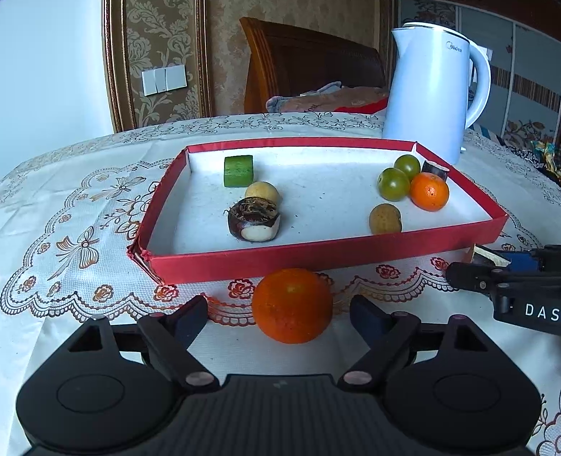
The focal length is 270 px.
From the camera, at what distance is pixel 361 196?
0.881 feet

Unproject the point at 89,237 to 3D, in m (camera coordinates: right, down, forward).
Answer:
(-0.181, 0.008, 0.210)

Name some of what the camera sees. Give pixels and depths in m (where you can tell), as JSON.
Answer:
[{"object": "red tray", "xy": [329, 256], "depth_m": 0.173}, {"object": "white electric kettle", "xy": [433, 93], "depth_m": 0.328}, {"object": "water chestnut", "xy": [254, 219]}, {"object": "lace tablecloth", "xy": [66, 219]}]

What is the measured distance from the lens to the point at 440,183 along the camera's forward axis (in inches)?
9.28

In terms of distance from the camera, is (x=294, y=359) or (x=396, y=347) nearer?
(x=396, y=347)

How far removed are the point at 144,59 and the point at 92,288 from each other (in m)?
0.846

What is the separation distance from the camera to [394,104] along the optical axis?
1.264 ft

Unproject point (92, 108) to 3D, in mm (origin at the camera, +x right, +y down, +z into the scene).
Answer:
(-596, -387, 640)

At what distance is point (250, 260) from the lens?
0.532ft

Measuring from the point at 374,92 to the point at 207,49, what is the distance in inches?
45.99

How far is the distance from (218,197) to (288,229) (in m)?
0.087

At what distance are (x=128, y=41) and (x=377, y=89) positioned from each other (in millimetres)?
1687

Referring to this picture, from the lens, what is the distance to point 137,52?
64.1 cm

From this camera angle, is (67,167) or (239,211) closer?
(239,211)

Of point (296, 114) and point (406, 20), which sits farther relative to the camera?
point (406, 20)

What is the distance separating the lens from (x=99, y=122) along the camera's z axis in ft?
2.220

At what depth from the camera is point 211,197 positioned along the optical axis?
0.872ft

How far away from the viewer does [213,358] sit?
13.1 centimetres
